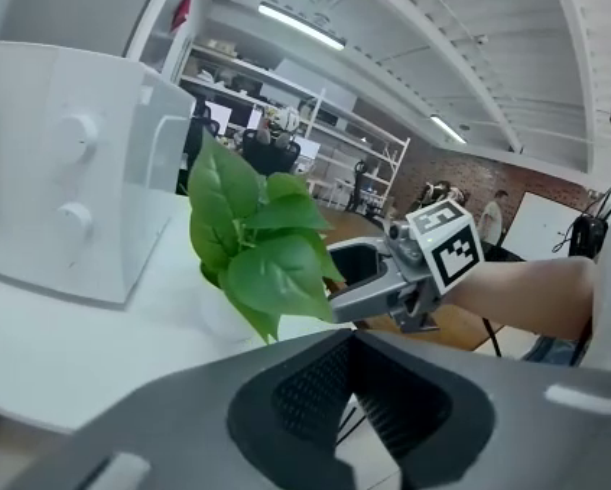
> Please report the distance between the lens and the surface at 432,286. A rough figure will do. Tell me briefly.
The camera is 22 centimeters from the surface at 432,286.
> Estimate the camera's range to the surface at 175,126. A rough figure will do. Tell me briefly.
Around 29 centimeters.
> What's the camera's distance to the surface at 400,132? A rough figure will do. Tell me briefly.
The surface at 400,132 sits about 439 centimeters away.
